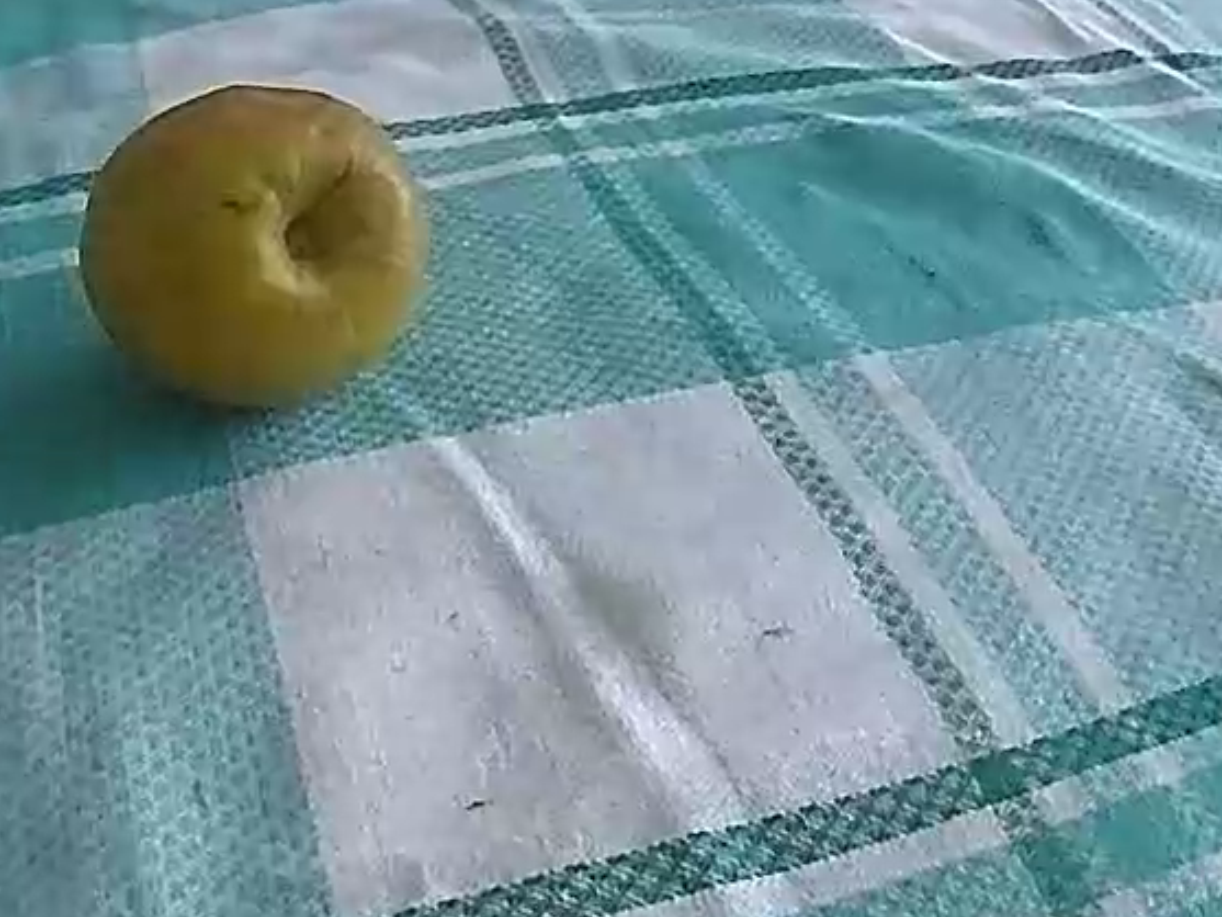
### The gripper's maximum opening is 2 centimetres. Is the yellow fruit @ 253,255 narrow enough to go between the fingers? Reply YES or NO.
NO

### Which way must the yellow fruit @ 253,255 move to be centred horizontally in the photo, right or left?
right

